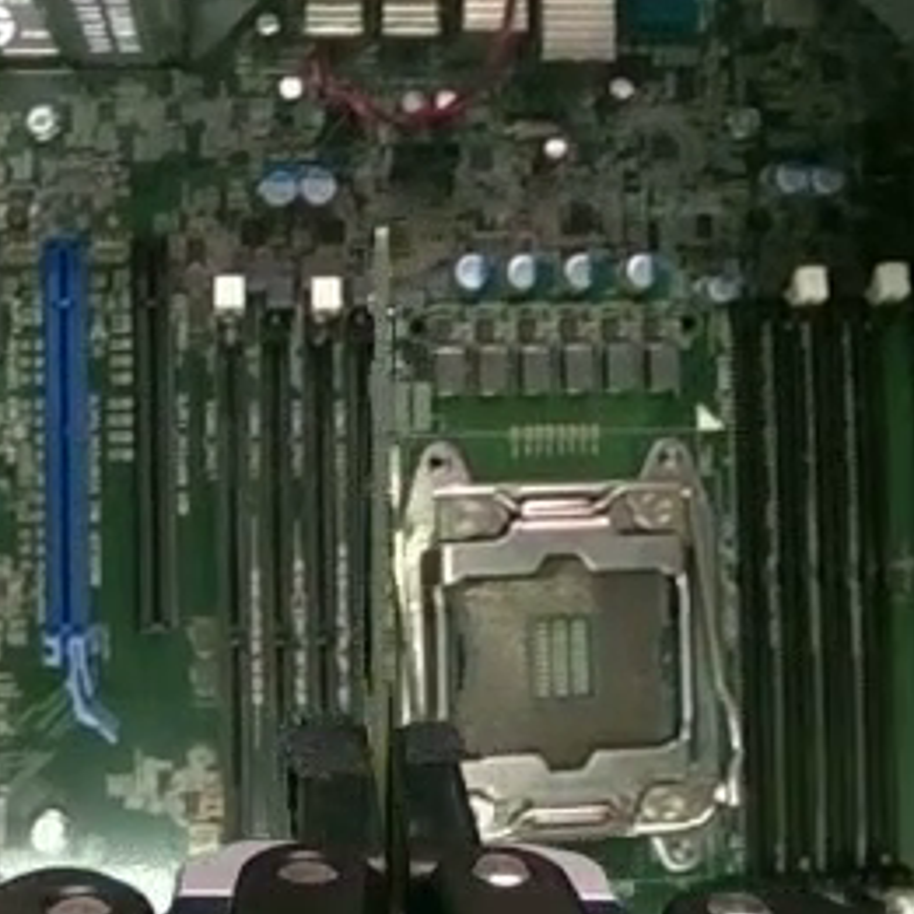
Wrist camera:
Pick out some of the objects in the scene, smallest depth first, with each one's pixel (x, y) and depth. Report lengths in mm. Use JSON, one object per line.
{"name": "blue PCIe slot", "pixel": [68, 628], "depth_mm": 311}
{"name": "black RAM slot", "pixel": [250, 758], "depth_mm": 323}
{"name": "black RAM slot", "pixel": [155, 425], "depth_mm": 326}
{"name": "black PCIe slot", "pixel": [278, 530], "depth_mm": 327}
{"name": "black RAM slot", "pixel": [320, 502], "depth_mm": 328}
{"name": "black PCIe slot", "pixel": [358, 330], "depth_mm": 328}
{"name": "silver CPU socket", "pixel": [576, 646], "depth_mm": 329}
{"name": "black PCIe slot", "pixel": [803, 730], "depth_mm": 333}
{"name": "black RAM slot", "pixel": [838, 597], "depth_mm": 335}
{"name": "black PCIe slot", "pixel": [754, 428], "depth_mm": 336}

